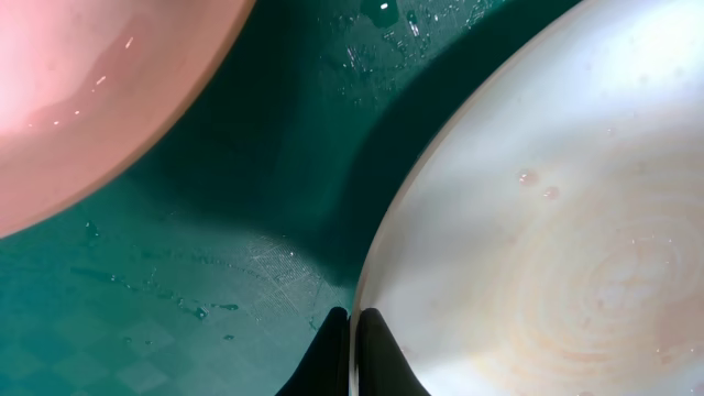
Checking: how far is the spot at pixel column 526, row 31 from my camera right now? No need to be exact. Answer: 8 cm.
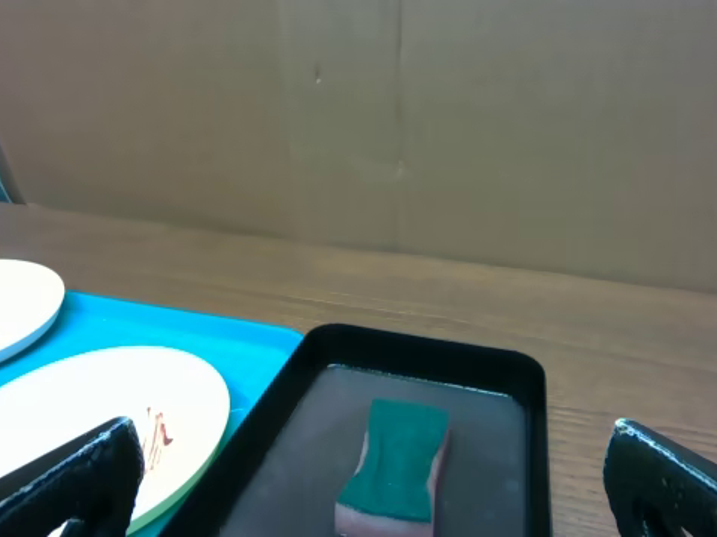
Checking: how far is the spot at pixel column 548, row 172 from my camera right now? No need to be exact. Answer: 54 cm.
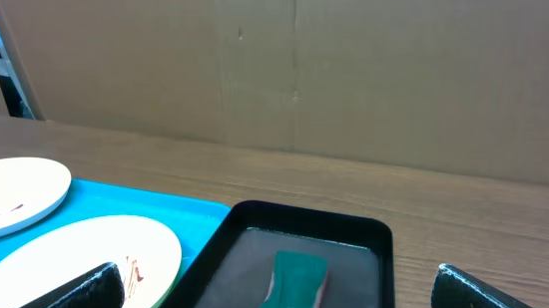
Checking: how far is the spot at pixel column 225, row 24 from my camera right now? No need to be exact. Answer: 59 cm.
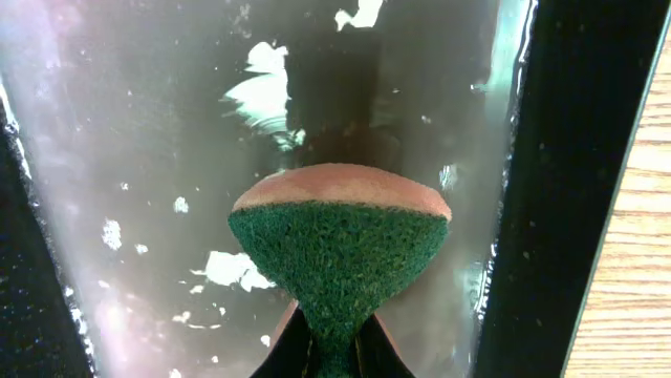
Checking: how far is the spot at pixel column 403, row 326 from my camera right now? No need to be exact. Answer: 15 cm.
